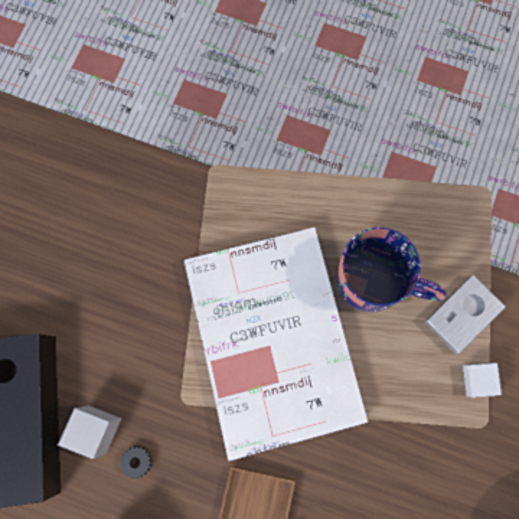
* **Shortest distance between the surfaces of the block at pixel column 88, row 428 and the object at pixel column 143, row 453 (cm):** 1.6
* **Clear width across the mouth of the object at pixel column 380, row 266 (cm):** 6.8
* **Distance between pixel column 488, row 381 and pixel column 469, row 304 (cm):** 7.6
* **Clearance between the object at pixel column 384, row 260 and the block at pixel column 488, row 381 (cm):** 6.9
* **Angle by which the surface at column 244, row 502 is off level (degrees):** 0
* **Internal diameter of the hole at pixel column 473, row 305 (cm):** 2.2
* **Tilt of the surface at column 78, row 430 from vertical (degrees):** 90
